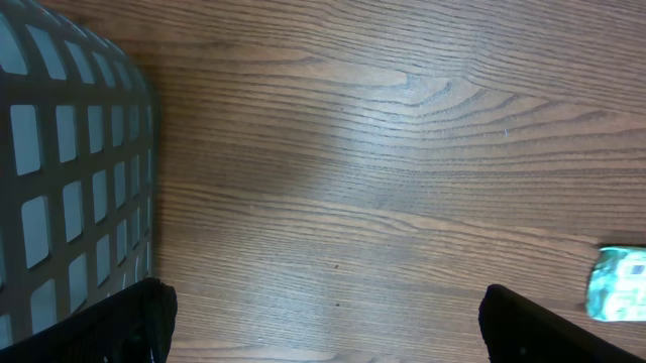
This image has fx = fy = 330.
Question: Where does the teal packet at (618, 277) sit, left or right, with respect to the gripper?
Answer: The lateral correction needed for the teal packet at (618, 277) is to the right.

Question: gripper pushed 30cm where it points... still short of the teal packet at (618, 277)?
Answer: Nope.

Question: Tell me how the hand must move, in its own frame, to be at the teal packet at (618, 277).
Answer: The fingertips will meet the teal packet at (618, 277) after a gripper-frame move of 29.6cm to the right, 15.8cm down and 18.1cm forward.

